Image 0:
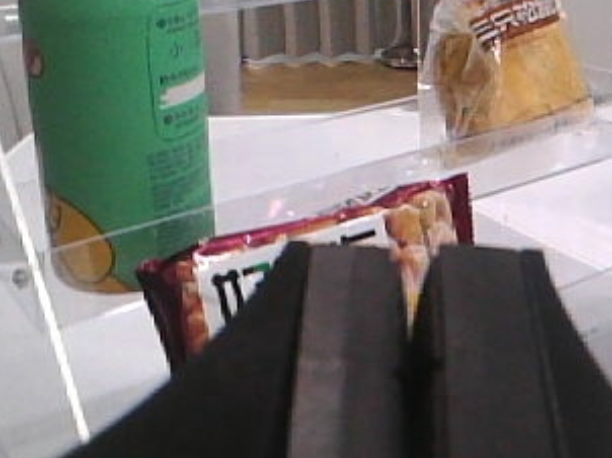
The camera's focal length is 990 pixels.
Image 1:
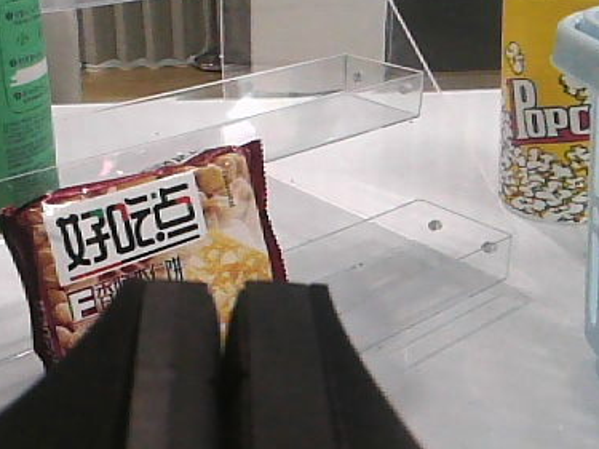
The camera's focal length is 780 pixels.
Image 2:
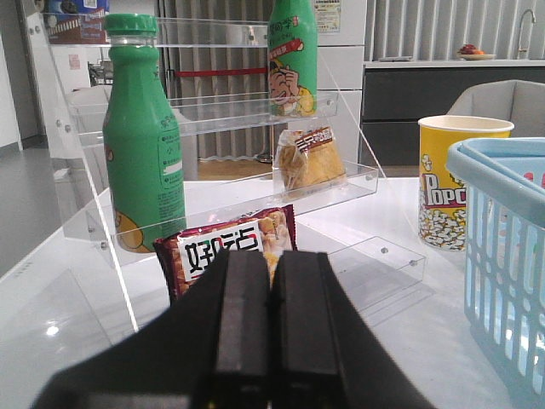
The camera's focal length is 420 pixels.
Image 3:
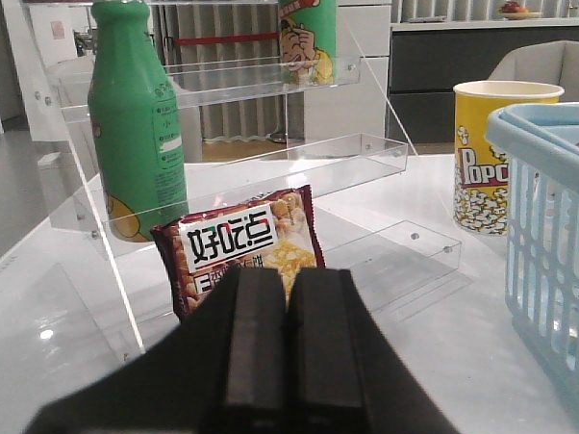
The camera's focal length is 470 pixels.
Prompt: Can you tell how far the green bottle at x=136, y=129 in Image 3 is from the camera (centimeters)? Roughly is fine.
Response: 34

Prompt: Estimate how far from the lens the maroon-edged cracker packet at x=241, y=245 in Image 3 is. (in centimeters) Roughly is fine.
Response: 37

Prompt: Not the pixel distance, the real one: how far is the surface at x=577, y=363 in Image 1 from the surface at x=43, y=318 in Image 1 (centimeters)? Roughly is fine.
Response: 29

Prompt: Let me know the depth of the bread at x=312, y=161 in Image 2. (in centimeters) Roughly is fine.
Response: 49

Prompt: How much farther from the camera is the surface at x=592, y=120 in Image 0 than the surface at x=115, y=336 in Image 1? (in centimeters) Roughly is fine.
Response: 41

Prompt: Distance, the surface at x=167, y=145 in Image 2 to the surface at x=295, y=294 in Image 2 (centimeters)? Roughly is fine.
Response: 29

